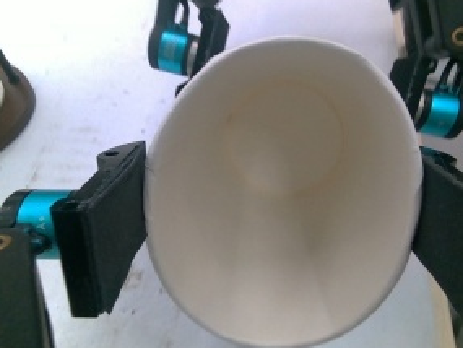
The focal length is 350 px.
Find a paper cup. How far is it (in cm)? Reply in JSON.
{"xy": [285, 173], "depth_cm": 14.4}
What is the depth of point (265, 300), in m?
0.105
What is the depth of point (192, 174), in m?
0.113
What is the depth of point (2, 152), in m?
0.254
